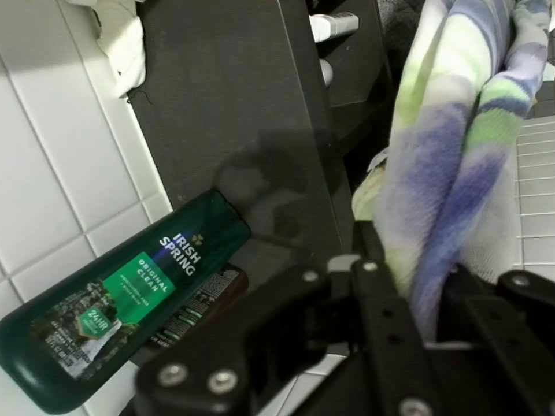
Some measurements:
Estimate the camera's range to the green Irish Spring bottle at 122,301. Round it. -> 14 inches
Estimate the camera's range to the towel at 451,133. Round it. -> 5 inches
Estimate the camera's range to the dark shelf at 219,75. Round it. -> 16 inches
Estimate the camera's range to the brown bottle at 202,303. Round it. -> 18 inches
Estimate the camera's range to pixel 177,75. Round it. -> 17 inches
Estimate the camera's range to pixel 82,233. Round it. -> 16 inches
